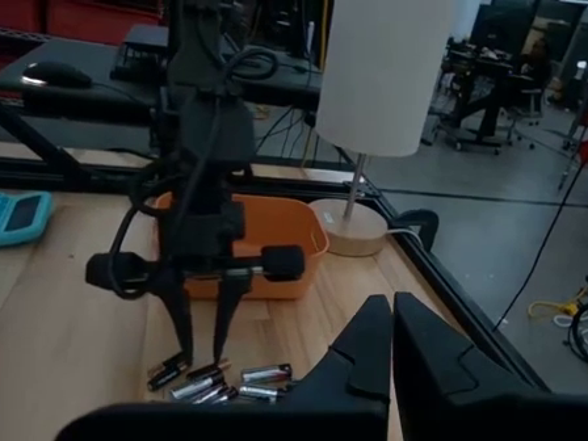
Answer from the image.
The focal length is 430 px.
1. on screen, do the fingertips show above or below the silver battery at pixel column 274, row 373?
Above.
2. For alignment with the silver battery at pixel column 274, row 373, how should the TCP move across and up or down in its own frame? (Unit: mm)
74 millimetres left; 219 millimetres down.
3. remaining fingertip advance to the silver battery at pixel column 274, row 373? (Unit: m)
0.253 metres.
